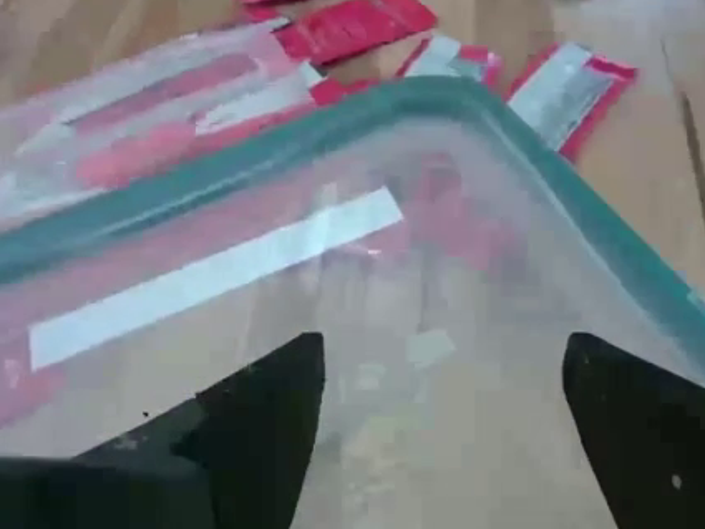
Estimate, in the real 3D scene, the distance from the spot at 548,310 to the teal-rimmed lid at pixel 360,264. Measure in inches.
=> 2.7 inches.
Estimate, in the real 3D scene, the distance from the spot at 256,324 to the spot at 29,370. Measure in inches.
=> 3.3 inches.
Estimate, in the real 3D scene, the distance from the spot at 659,491 to the spot at 611,378. Measure in inches.
=> 0.7 inches.
